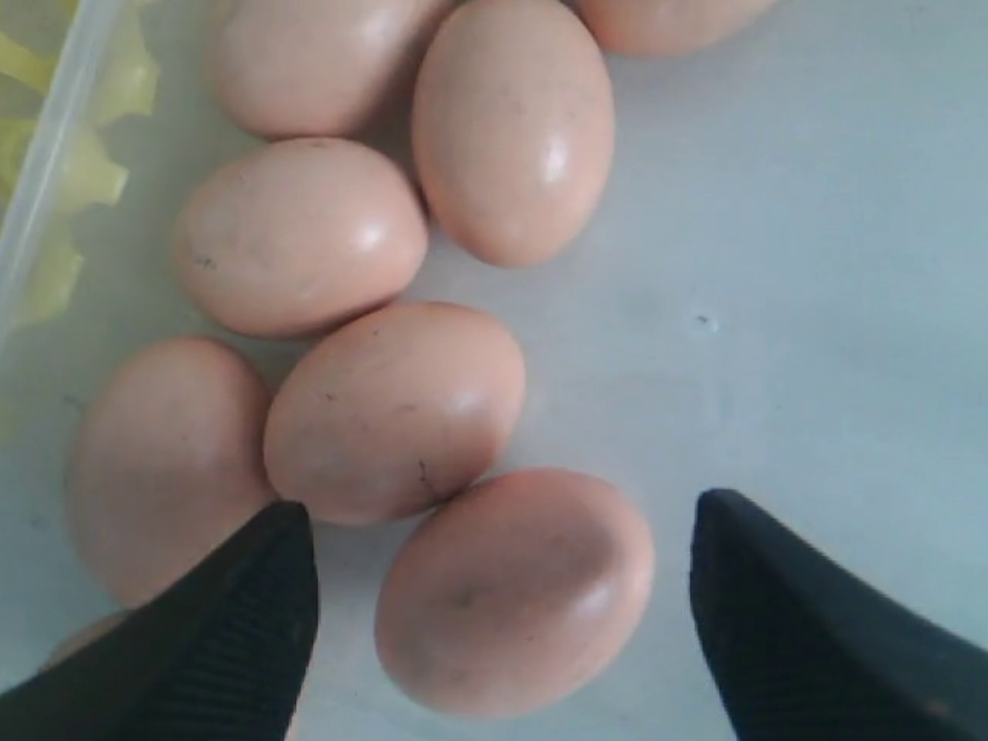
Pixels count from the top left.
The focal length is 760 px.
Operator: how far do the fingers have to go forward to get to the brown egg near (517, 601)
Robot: Roughly 1.2 centimeters
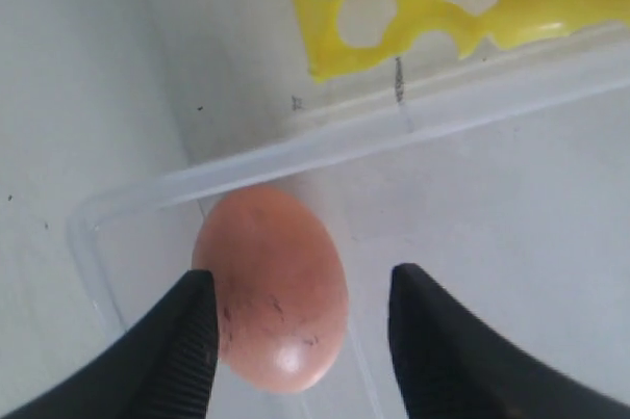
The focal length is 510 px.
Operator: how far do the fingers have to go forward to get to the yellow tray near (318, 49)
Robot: Roughly 3.9 centimeters
